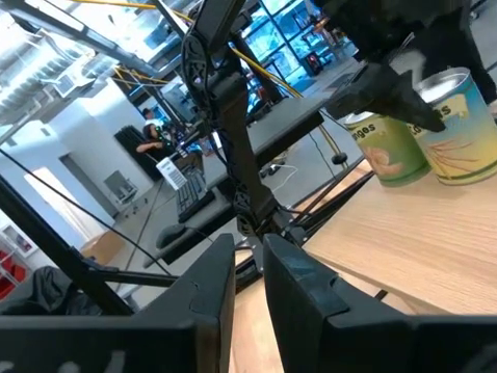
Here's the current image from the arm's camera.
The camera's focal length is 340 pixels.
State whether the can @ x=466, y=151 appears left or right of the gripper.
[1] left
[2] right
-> 2
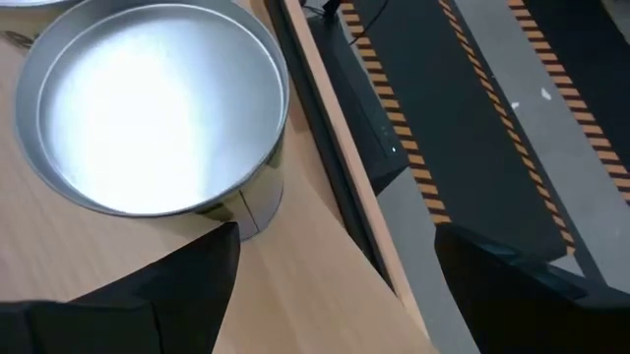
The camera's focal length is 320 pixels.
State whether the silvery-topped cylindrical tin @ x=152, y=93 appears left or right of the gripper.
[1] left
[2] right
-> 1
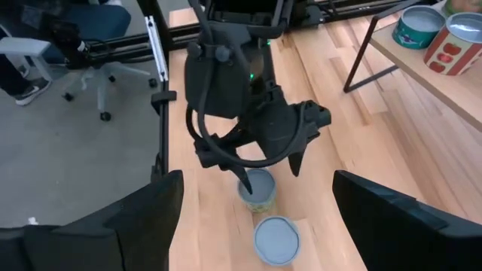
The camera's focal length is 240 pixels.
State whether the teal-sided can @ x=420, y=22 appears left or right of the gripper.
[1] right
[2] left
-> 1
